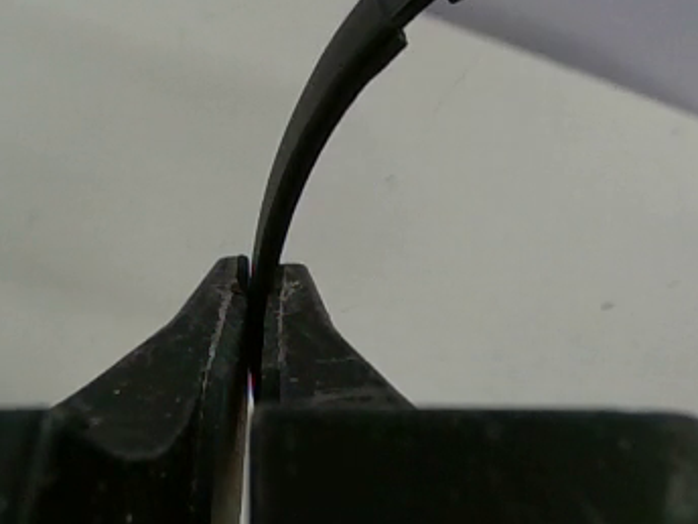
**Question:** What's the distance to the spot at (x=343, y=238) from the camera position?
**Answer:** ~60.9 cm

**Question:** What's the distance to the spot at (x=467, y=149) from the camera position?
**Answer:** ~67.1 cm

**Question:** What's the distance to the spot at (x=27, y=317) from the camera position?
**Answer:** ~51.6 cm

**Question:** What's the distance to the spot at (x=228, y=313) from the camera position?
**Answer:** ~11.5 cm

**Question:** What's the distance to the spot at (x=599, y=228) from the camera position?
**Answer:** ~69.2 cm

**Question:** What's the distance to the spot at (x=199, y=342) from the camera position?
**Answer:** ~10.2 cm

